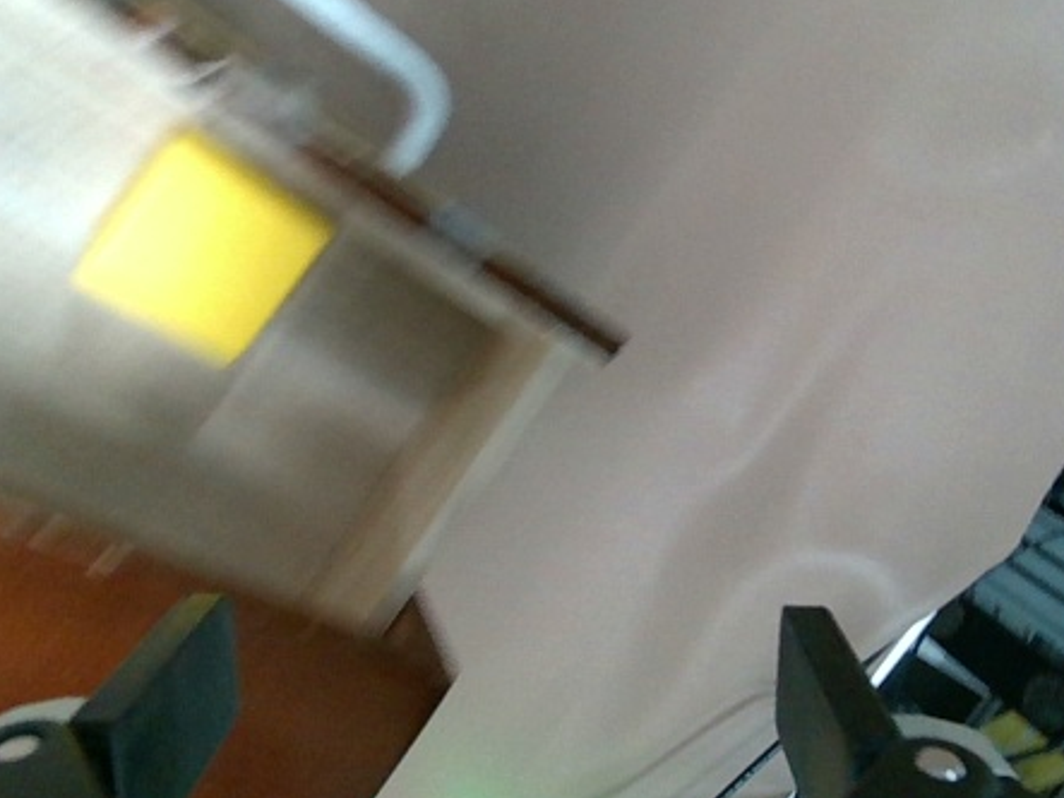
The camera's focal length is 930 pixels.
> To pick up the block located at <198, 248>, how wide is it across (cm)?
My estimate is 5.3 cm.
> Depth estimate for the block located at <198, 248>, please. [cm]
26.8 cm or so.
